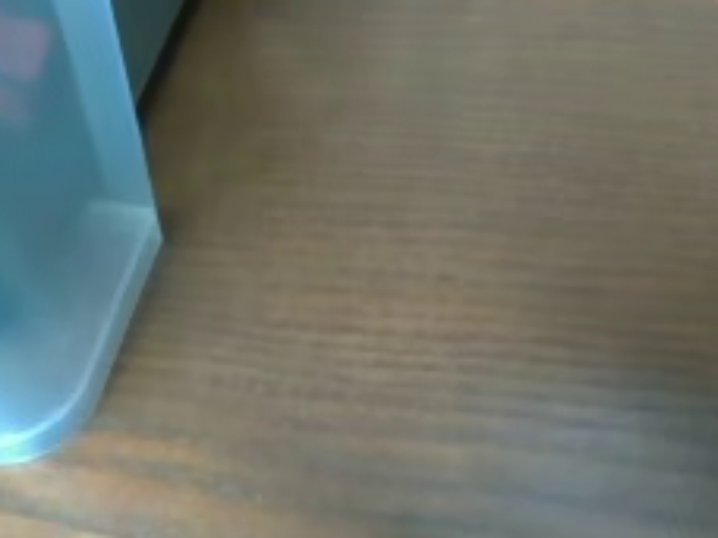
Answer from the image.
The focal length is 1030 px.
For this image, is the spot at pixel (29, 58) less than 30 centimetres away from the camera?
Yes.
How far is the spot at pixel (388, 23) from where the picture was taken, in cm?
Around 30.3 centimetres.
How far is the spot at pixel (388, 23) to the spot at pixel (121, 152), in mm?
approx 96 millimetres
